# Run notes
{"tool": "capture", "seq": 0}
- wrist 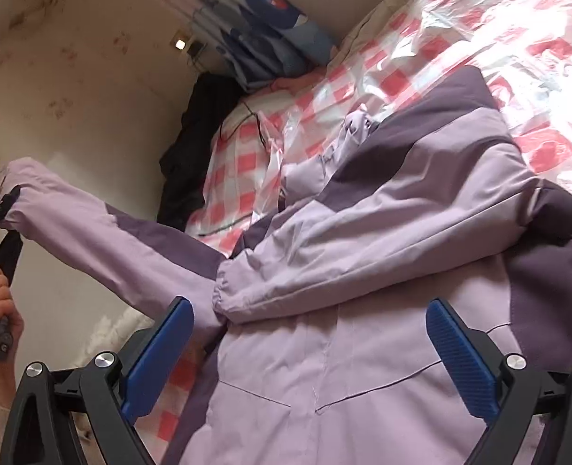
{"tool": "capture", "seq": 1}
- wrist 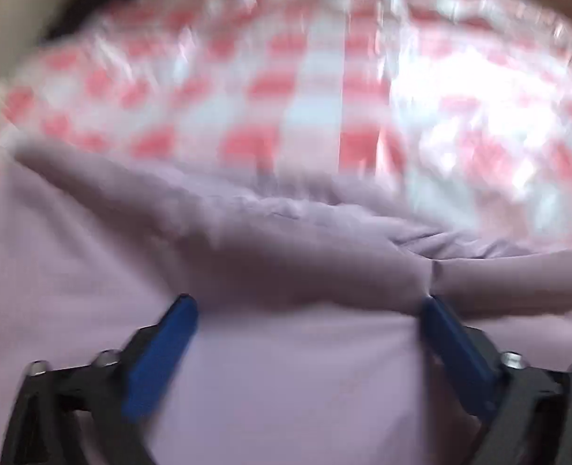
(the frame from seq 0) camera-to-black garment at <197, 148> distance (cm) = 87.2
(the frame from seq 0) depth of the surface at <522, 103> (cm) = 20.4
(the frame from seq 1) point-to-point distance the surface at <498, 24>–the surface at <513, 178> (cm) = 41.2
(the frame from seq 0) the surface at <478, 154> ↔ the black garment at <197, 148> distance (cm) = 83.7
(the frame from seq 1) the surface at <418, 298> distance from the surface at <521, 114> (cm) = 25.5
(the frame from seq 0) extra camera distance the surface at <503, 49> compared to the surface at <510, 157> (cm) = 8.4
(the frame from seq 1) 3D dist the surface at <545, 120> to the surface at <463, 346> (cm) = 29.5
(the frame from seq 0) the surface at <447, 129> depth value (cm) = 22.0
